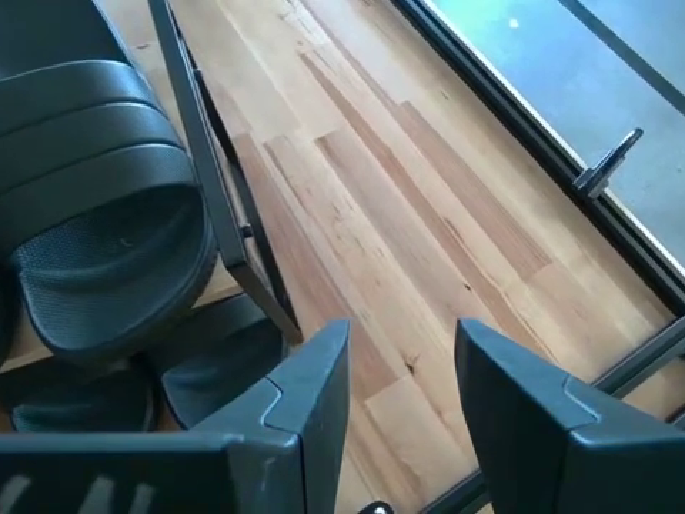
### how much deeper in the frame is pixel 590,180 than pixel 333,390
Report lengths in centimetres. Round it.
About 36 cm

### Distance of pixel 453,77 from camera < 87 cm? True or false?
True

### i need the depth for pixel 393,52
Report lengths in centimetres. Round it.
About 52 cm

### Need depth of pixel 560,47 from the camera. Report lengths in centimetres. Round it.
About 176 cm

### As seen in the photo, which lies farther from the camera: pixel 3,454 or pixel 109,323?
Pixel 109,323

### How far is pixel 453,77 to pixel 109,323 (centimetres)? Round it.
About 44 cm

